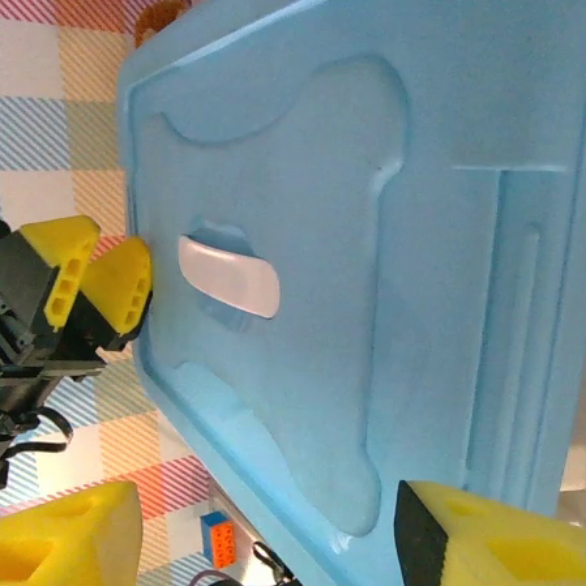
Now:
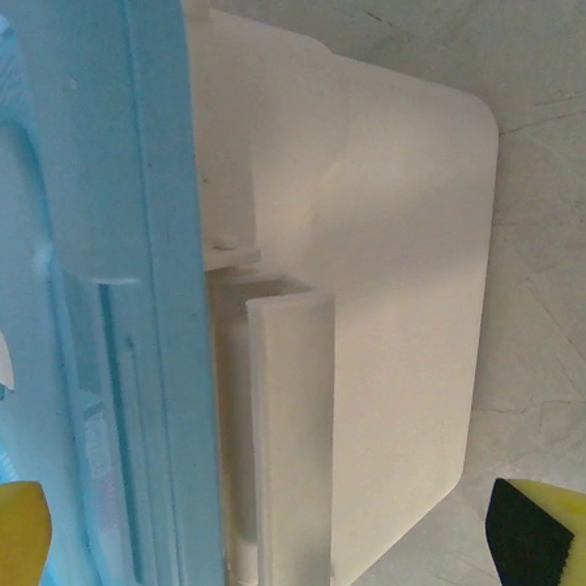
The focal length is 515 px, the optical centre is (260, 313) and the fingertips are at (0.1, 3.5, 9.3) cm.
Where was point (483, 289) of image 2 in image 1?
out of view
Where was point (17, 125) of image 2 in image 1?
[378, 57]
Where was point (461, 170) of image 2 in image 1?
out of view
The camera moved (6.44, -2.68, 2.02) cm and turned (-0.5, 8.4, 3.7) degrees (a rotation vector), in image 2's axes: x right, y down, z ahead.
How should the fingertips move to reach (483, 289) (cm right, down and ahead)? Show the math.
Match in image 1: out of view, so can't triangulate
Estimated depth ≈ 21.5 cm
Right of the camera = (x − centre x) × depth / focal length = (483 − 260) × 21.5 / 515 = 9.3 cm
Down from the camera = (y − centre y) × depth / focal length = (289 − 313) × 21.5 / 515 = -1.0 cm
Offset = (right, down, depth) − fingertips = (9.3, -1.0, 21.5) − (0.1, 3.5, 9.3) = (9.2, -4.5, 12.2) cm
Would closing now pinch that exact spot? no
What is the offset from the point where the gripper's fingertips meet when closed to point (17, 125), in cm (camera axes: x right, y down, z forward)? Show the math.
Match in image 1: (378, 57)
Lens distortion: small
Corrected for the turn = (378, 57) rotated by (0.5, -8.4, -3.7) degrees = (284, 52)
Parallax in x = 284 − 17 = 267 px
Pixels from centre = 284 − 260 = 24 px
Depth = (focal length × move right − pixels from centre × move ahead) / parallax = (515 × 6.44 − 24 × 2.02) / 267 = (3316.6 − 48.48) / 267 = 3268.12 / 267 = 12.2 cm
Right of the camera = (x − centre x) × depth / focal length = (17 − 260) × 12.2 / 515 = -5.8 cm
Down from the camera = (y − centre y) × depth / focal length = (125 − 313) × 12.2 / 515 = -4.5 cm
Offset = (right, down, depth) − fingertips = (-5.8, -4.5, 12.2) − (0.1, 3.5, 9.3) = (-5.9, -8.0, 2.9) cm
Would closing now pinch that exact spot? no
